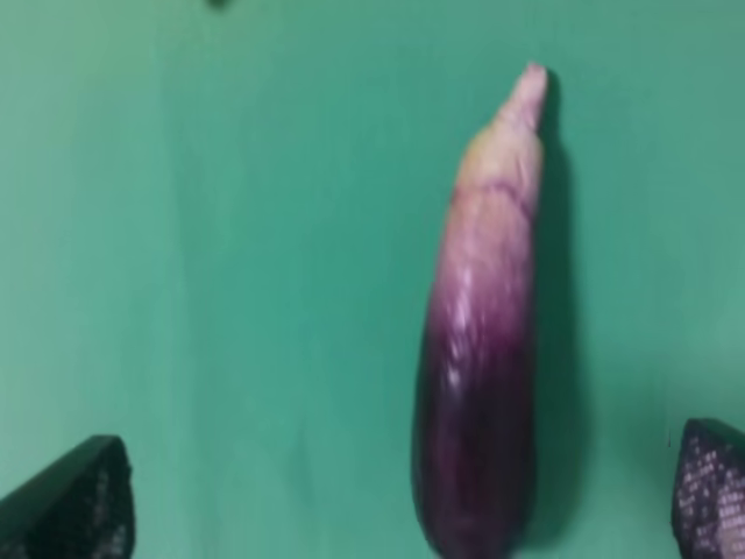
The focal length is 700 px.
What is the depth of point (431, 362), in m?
0.22
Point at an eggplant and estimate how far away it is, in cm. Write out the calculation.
Position in the image: (472, 441)
Edges: (427, 309), (532, 312)
Apparent size = √((532 - 427)² + (312 - 309)²) = 105 px
True size ≈ 3.3 cm
Depth = focal length × true size / apparent size = 700 × 3.3 / 105 = 22.0 cm
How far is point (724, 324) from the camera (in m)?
0.23
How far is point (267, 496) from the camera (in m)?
0.29
